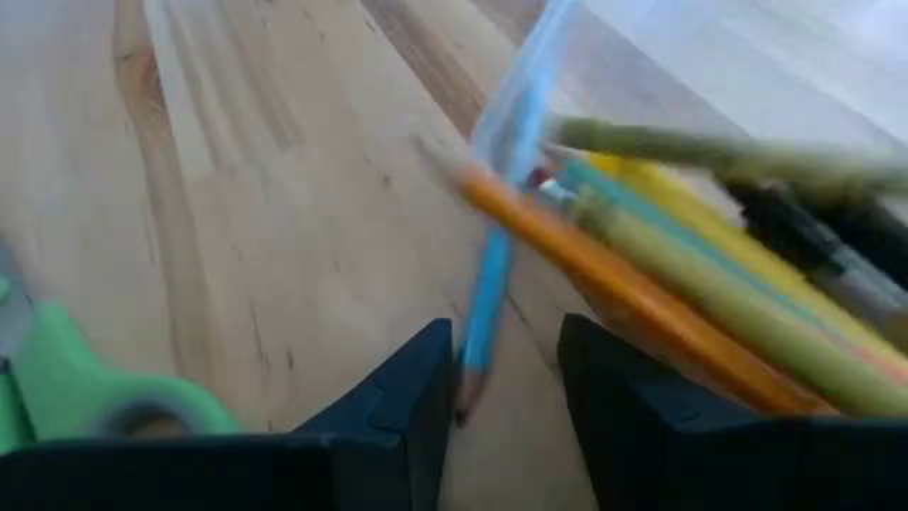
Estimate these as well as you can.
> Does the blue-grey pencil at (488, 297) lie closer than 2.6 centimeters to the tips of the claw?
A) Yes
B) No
A
